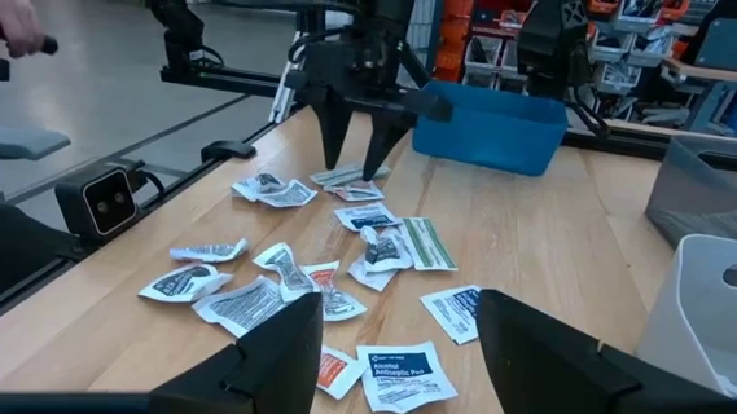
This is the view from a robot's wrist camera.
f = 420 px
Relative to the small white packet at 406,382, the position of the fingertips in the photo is higher.
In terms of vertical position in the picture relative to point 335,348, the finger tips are further up.
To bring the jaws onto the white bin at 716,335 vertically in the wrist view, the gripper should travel 4.1 inches down.
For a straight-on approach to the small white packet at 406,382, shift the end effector 0.7 inches to the right and 4.3 inches down.
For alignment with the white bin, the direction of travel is right.
